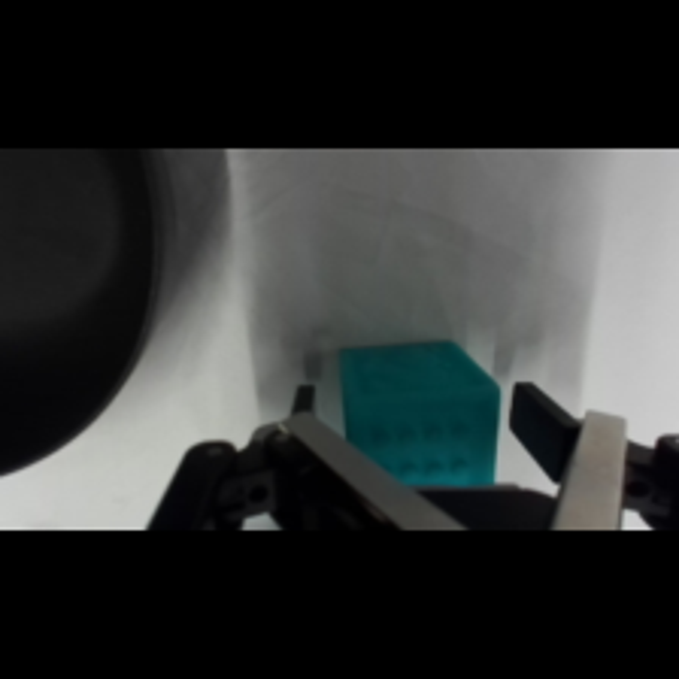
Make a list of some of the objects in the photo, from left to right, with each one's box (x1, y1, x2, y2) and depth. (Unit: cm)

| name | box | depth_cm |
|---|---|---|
| black round pan | [0, 149, 161, 473] | 15.1 |
| teal cube | [340, 343, 500, 488] | 12.7 |

